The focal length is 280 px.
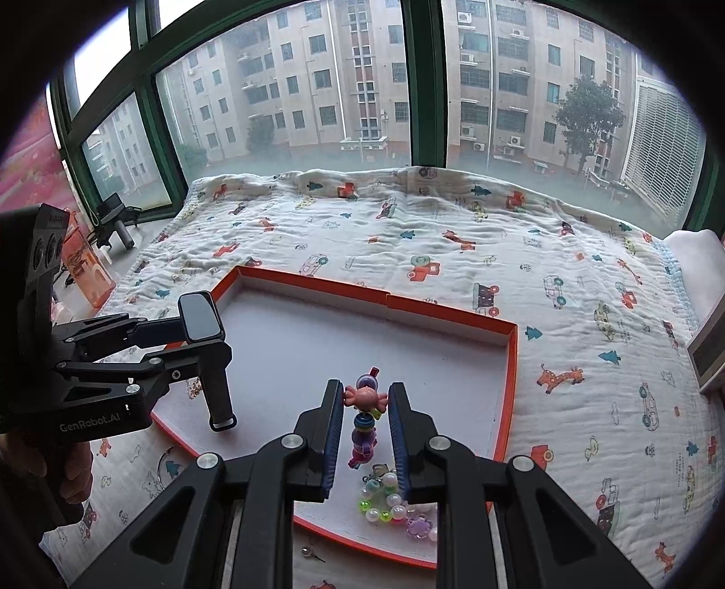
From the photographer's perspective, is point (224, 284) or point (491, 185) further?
point (491, 185)

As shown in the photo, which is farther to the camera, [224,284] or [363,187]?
[363,187]

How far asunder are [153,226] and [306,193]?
0.514 meters

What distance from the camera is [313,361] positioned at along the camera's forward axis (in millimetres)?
238

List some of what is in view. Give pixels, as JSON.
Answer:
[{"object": "pearly bead bracelet", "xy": [394, 503]}, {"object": "small key", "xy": [311, 553]}, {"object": "small chain", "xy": [195, 385]}, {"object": "wire ring", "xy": [166, 457]}, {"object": "colourful candy-bead bracelet", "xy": [365, 421]}, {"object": "band", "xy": [213, 358]}]

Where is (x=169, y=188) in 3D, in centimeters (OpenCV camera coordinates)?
(-49.6, -31.9, 53.1)

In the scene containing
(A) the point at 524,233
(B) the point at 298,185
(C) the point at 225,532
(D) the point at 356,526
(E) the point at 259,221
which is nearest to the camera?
(C) the point at 225,532

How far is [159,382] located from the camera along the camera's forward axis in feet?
0.353

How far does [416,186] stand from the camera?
39.4 cm

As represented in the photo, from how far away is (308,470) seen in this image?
6.7 cm

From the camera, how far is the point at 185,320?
0.160 metres

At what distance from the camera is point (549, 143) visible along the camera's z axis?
31.4cm

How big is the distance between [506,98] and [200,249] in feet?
1.771

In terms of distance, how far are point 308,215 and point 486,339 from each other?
31.8 centimetres

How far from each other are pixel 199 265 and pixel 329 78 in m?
0.372

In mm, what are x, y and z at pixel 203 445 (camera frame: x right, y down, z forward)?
(-136, 112, 188)

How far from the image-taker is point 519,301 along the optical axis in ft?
0.853

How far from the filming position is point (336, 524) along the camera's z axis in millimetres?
146
